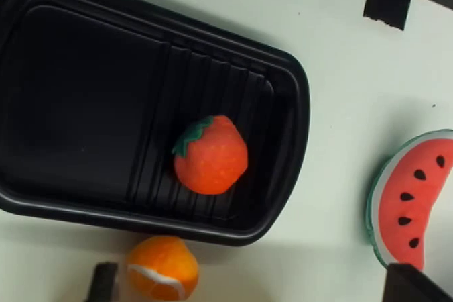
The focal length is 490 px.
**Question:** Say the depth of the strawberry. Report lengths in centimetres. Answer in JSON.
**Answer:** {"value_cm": 34.3}

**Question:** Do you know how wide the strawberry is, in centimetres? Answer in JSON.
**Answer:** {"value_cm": 5.5}

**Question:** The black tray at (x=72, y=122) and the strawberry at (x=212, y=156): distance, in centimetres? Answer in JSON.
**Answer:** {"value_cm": 10.0}

